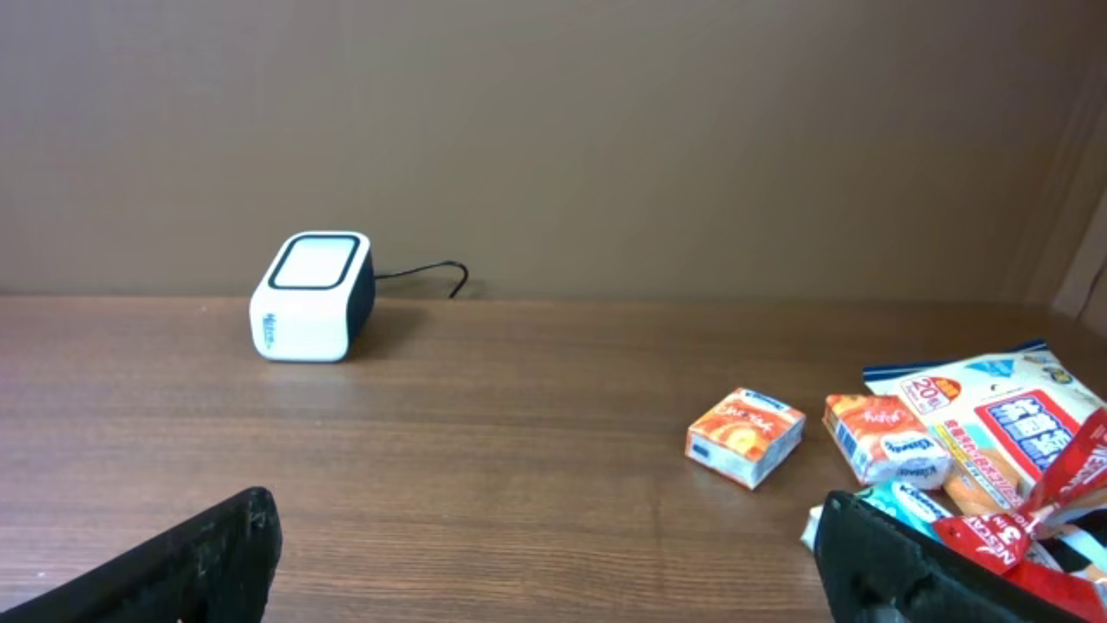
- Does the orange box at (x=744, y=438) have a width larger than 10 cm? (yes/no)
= No
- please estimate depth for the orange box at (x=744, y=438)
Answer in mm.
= 365
